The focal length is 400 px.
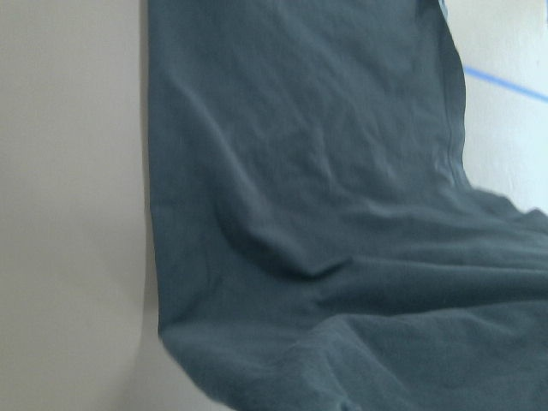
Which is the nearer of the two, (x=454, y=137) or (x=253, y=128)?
(x=253, y=128)

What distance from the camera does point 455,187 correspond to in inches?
17.82

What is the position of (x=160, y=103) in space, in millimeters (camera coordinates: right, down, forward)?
(-92, -85, 323)

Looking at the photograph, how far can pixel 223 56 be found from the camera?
35.2cm

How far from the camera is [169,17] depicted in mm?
339

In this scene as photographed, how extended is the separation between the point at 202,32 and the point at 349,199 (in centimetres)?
19.9

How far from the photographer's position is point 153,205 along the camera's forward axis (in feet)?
1.00

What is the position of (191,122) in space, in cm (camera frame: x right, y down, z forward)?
(-6.8, -7.0, 32.5)

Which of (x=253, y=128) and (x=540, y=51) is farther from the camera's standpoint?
(x=540, y=51)

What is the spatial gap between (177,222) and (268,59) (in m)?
0.17

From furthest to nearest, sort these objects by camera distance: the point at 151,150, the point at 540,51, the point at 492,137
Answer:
1. the point at 540,51
2. the point at 492,137
3. the point at 151,150

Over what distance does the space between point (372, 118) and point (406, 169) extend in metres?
0.07

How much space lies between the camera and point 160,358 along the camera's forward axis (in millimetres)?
294

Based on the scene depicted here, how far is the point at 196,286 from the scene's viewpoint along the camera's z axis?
29.9 cm

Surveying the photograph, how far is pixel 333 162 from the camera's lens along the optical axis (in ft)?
1.23

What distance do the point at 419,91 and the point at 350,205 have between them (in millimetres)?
177

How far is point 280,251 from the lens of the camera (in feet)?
1.05

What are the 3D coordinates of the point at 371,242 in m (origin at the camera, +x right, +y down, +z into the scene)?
(0.088, 0.032, 0.363)

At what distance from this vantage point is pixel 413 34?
457 mm

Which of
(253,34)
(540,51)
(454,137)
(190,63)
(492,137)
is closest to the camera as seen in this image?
(190,63)

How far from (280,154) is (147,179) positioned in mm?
116

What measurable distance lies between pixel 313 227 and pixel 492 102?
342 millimetres
